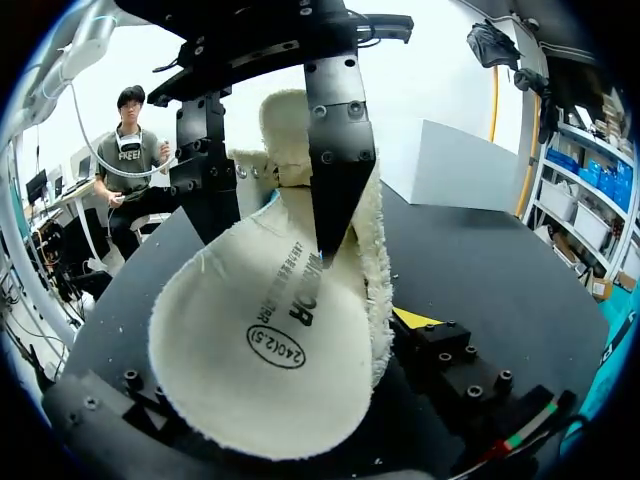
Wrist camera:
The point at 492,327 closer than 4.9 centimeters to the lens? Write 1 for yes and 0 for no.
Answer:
0
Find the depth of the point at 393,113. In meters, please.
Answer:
1.223
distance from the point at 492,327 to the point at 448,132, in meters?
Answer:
0.284
